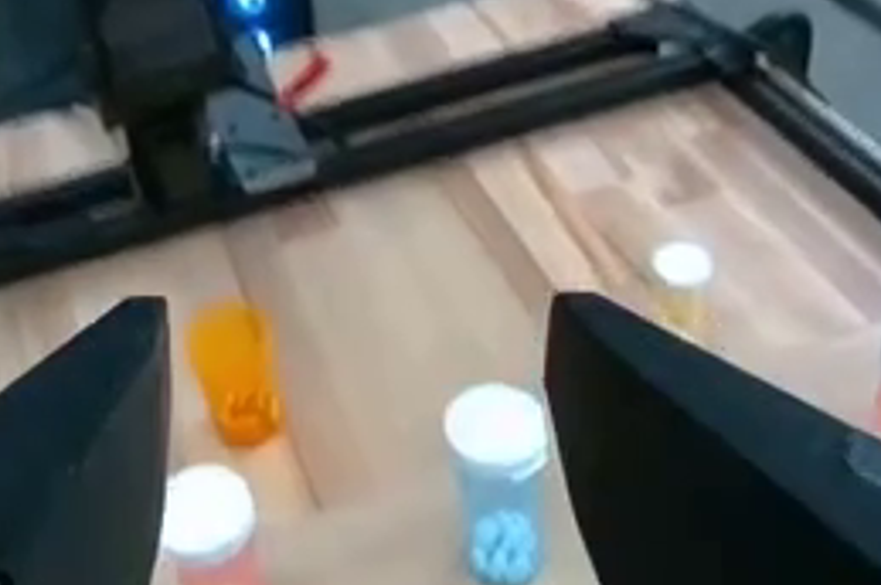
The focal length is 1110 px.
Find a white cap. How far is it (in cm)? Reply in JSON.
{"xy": [205, 535], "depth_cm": 27.9}
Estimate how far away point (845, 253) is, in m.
0.603
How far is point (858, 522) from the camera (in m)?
0.065
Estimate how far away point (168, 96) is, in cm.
64.8
